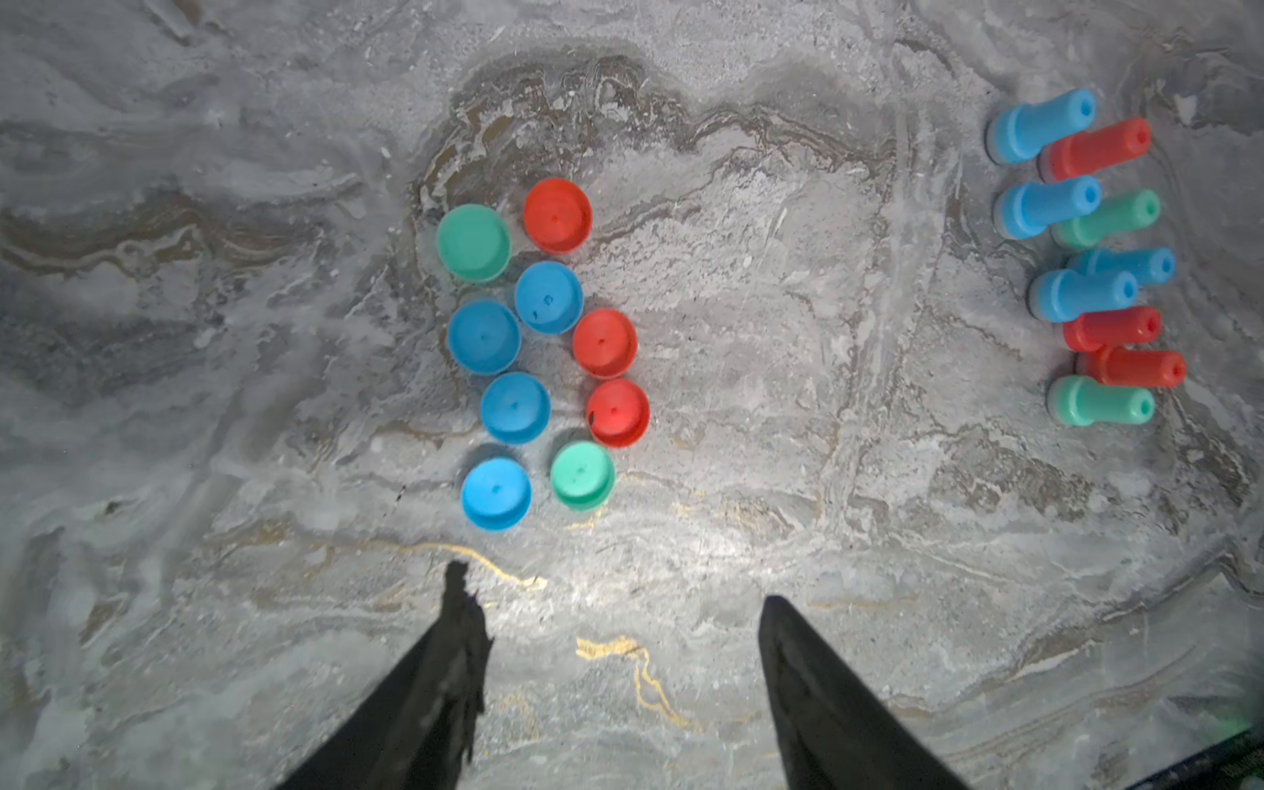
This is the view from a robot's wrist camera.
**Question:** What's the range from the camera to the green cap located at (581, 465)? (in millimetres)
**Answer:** 181 millimetres

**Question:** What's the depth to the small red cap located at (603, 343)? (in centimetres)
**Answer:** 18.1 centimetres

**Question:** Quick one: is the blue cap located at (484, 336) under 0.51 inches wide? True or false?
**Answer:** false

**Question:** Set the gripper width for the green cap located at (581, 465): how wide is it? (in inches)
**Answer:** 1.0 inches

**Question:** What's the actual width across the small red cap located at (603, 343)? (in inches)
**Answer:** 1.0 inches

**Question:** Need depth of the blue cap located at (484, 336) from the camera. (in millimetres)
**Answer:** 168 millimetres

